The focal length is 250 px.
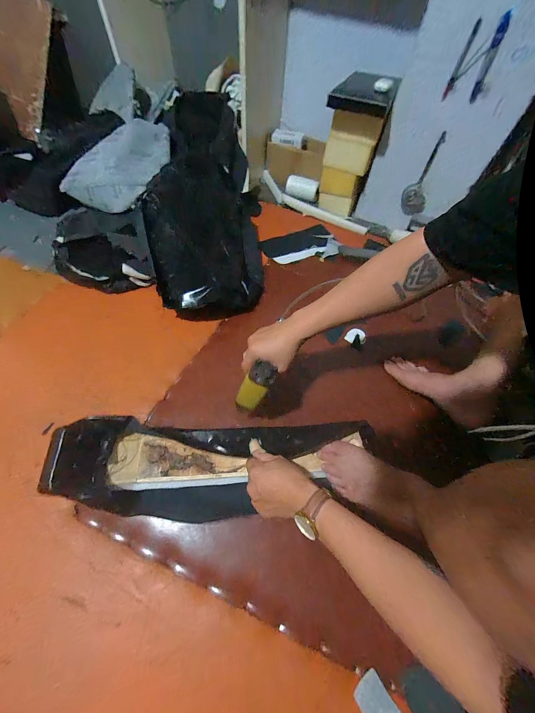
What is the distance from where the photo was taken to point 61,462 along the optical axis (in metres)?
0.374

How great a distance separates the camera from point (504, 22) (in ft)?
1.983

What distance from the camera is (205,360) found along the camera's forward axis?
2.060ft

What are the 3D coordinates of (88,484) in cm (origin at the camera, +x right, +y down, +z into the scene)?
(-27.1, 19.4, 38.4)

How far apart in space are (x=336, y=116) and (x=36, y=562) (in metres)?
1.224

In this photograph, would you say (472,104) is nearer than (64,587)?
No

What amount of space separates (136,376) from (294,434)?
0.401 metres

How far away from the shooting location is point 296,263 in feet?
2.745

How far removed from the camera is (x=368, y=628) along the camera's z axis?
0.391m

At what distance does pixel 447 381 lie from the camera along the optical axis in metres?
0.542

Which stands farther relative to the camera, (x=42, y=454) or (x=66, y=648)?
(x=42, y=454)

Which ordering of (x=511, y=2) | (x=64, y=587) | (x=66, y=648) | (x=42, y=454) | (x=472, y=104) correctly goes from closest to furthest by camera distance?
1. (x=66, y=648)
2. (x=64, y=587)
3. (x=42, y=454)
4. (x=511, y=2)
5. (x=472, y=104)

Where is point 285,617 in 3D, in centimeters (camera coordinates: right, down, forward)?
(2.9, 41.1, 39.9)

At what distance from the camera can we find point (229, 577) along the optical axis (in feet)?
1.367

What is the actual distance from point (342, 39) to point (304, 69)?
157 mm

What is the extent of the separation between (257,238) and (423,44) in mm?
627

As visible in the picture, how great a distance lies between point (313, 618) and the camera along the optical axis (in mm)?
400

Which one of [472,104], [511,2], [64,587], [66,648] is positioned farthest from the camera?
[472,104]

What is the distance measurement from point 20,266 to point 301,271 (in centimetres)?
85.0

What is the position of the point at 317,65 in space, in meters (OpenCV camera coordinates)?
(0.203, -1.176, 1.024)

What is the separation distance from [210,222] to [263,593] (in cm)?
91.3

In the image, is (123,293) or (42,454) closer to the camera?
(42,454)

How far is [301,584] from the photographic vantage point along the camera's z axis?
0.418 metres
